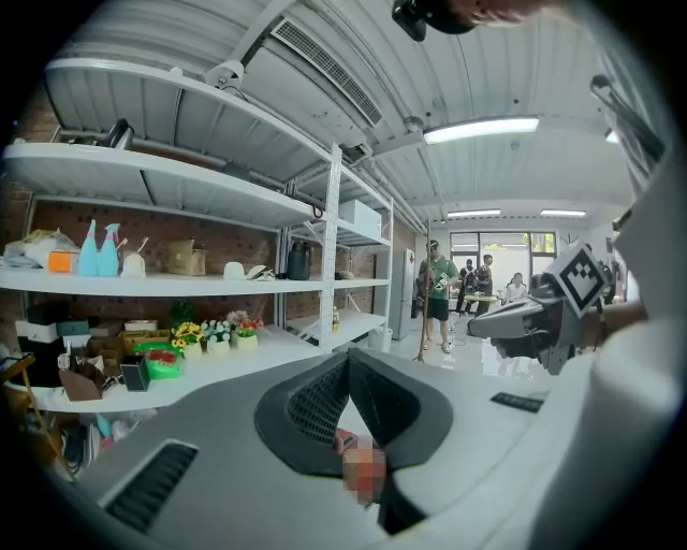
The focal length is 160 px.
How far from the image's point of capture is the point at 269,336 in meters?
1.053

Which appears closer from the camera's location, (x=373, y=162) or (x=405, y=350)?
(x=373, y=162)

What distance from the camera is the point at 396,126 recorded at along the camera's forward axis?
5.013ft

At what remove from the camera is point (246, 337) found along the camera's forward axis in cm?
81.5

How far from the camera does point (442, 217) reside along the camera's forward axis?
4.353 meters

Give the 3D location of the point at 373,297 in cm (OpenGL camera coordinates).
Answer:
(45.8, -40.5, -283.5)

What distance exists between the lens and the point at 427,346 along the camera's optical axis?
7.085ft

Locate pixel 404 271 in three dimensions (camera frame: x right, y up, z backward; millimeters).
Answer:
(886, 46, -2443)

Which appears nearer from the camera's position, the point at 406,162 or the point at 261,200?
the point at 261,200

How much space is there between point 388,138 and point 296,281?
87.48 inches

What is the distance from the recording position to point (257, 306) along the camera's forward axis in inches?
49.59

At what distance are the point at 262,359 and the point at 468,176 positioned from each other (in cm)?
372.8

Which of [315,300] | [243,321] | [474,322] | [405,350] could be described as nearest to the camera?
[474,322]

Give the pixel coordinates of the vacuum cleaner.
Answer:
[345,438]

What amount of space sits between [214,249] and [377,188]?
7.718 feet

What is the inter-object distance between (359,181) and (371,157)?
991 millimetres

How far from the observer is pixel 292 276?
2.851 ft

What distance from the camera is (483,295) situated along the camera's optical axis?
266.2 cm
